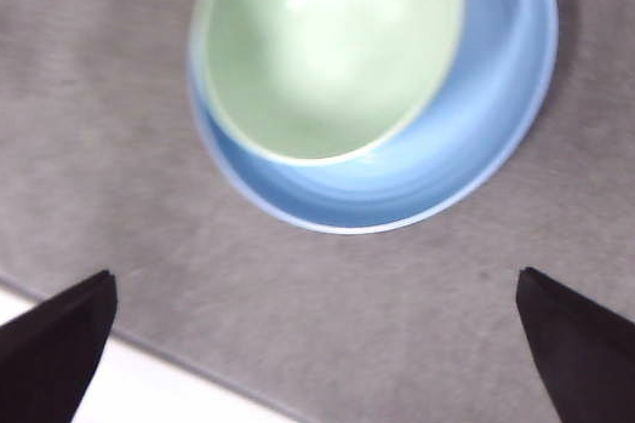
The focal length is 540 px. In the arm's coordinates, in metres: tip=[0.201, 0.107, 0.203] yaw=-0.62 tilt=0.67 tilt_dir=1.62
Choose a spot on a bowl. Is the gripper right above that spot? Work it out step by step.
Bowl: at (325, 26)
Going straight down, the gripper lands at: (469, 257)
Offset right in the image: about -0.077 m
Offset up in the image: about 0.133 m
Image right, in the arm's axes = (cos(yaw), sin(yaw)) = (cos(-0.62), sin(-0.62)) = (0.814, -0.581)
Image up, in the arm's axes = (-sin(yaw), cos(yaw)) = (0.581, 0.814)
Move = offset right * image right + offset up * image up = -0.077 * (0.814, -0.581) + 0.133 * (0.581, 0.814) = (0.015, 0.153) m
New position = tip + move = (0.201, 0.107) + (0.015, 0.153) = (0.216, 0.260) m
Length of the move = sqrt(0.015^2 + 0.153^2) = 0.154 m
Lined up (within 0.02 m)? 0.154 >= 0.02, so no
